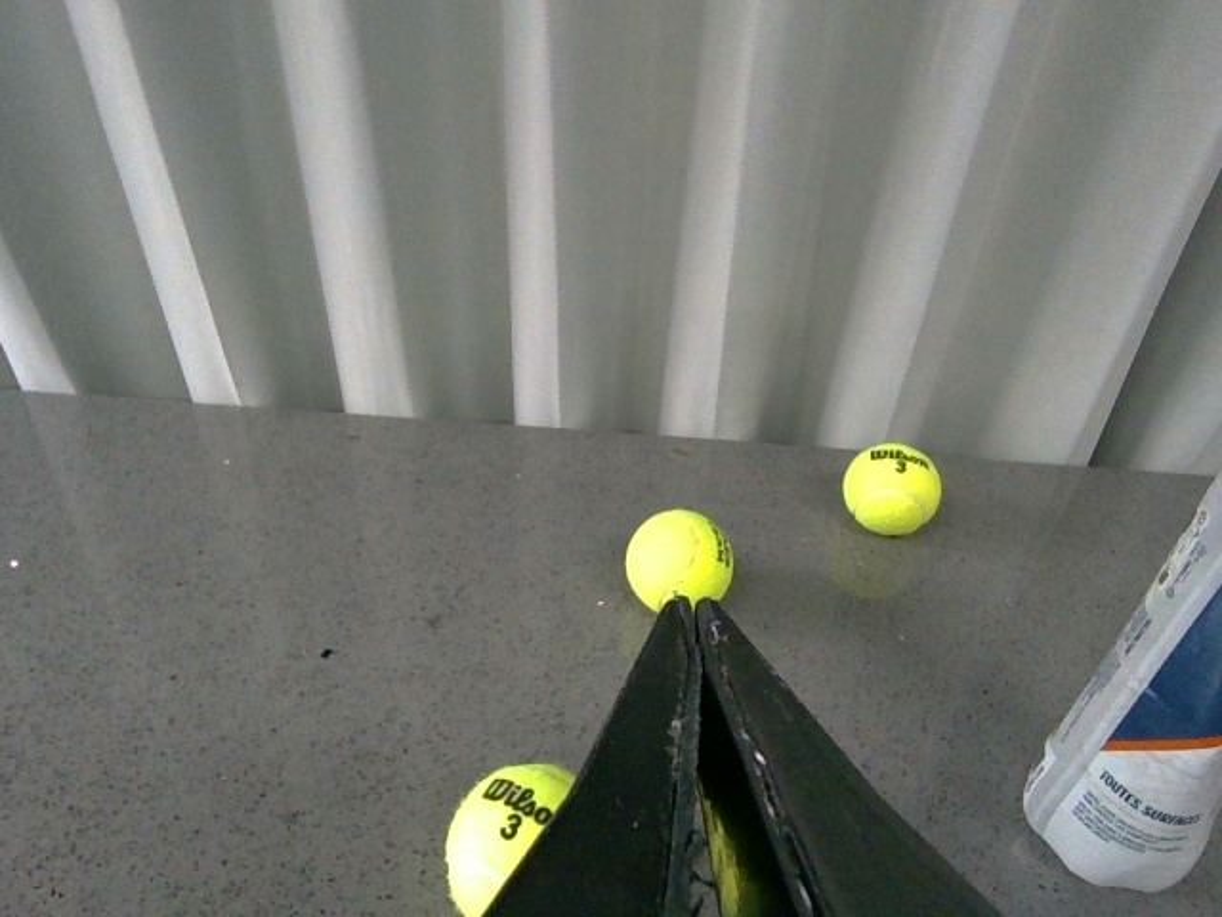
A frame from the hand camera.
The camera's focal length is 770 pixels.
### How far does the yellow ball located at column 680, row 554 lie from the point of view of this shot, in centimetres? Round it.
The camera is 45 centimetres from the yellow ball located at column 680, row 554.

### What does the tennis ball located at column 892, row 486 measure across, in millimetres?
Around 67 millimetres, I'd say.

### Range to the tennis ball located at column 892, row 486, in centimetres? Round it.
54 centimetres.

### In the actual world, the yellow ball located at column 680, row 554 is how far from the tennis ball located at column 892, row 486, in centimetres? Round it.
19 centimetres

